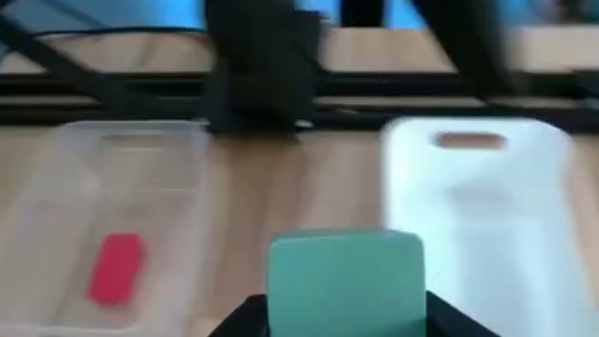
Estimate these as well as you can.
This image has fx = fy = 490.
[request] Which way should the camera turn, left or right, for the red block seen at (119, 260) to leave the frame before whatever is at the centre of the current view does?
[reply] right
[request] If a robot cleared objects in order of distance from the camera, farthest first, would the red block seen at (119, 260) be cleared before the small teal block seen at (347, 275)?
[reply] yes
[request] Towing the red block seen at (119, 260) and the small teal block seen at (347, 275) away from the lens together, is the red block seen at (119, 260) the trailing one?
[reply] no
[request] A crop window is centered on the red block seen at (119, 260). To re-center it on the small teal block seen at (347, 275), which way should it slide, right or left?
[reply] right
